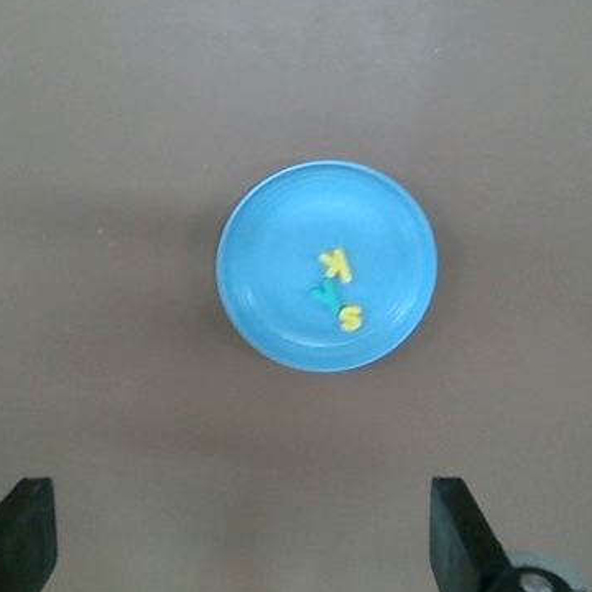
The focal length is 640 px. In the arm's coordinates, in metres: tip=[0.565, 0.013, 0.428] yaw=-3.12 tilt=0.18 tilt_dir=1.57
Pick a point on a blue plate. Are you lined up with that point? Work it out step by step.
Blue plate: pixel (329, 247)
Going straight down, the gripper lands at: (274, 196)
Offset right in the picture ~ 0.050 m
Offset up in the picture ~ -0.050 m
Picture right, in the arm's axes = (cos(yaw), sin(yaw)) = (cos(-3.12), sin(-3.12)) = (-1.000, -0.022)
Picture up, in the arm's axes = (-sin(yaw), cos(yaw)) = (0.022, -1.000)
Move = offset right * picture right + offset up * picture up = 0.050 * (-1.000, -0.022) + (-0.050) * (0.022, -1.000) = (-0.051, 0.049) m
Goal = tip + move = (0.565, 0.013) + (-0.051, 0.049) = (0.514, 0.062) m
Length of the move = sqrt((-0.051)**2 + 0.049**2) = 0.071 m
Lined up (within 0.02 m)? 0.071 >= 0.02, so no
